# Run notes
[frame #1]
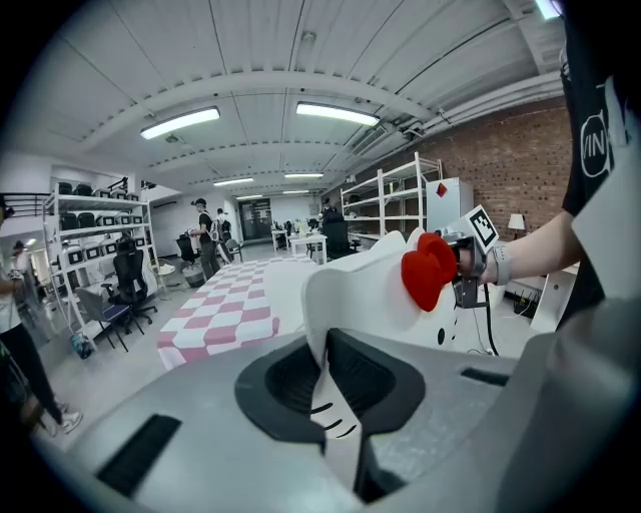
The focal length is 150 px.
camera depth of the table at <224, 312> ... 1.4 feet
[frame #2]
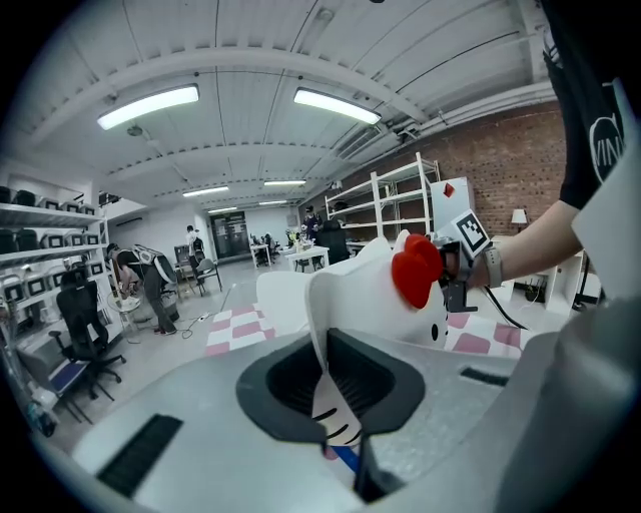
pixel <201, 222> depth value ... 15.6 feet
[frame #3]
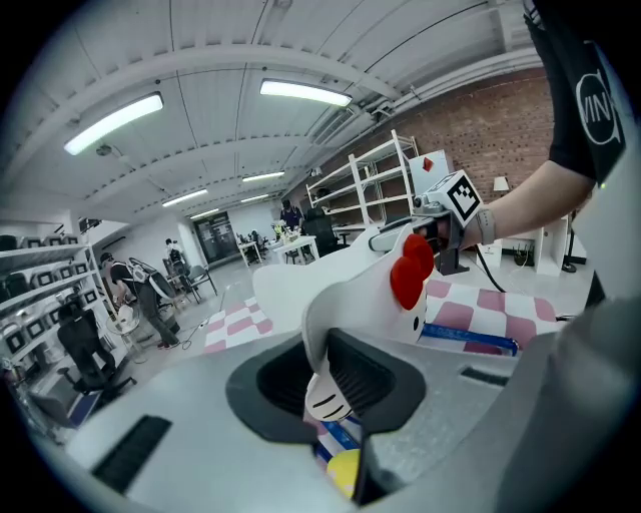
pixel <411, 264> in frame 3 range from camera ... 0.5 feet
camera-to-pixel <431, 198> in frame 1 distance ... 6.1 feet
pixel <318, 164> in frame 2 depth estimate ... 13.0 feet
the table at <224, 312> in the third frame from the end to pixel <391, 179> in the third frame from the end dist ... 12.1 feet
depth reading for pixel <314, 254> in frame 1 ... 12.7 feet
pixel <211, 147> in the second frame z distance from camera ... 7.1 feet
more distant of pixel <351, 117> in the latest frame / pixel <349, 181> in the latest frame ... pixel <349, 181> in the latest frame
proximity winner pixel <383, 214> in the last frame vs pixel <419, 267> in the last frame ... pixel <419, 267> in the last frame
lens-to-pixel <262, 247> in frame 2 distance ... 16.1 feet
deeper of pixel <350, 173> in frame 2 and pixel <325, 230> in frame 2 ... pixel <350, 173> in frame 2
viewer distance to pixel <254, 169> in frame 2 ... 12.0 feet
